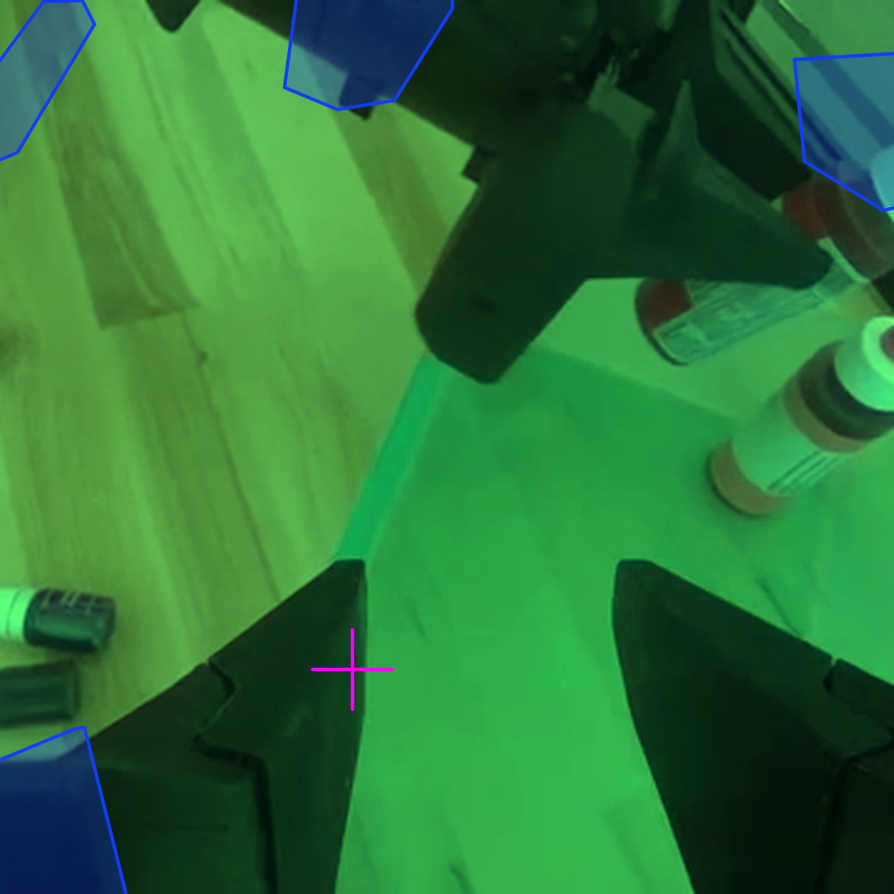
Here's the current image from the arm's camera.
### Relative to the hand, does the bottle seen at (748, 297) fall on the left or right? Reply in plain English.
To line up with the bottle seen at (748, 297), the gripper must shift right.

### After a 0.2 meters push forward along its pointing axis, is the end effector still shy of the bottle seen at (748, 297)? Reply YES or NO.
NO

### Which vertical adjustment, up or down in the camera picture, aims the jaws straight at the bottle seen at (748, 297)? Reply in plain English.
Going by the hand-eye camera, the hand must shift toward the bottle seen at (748, 297) up.

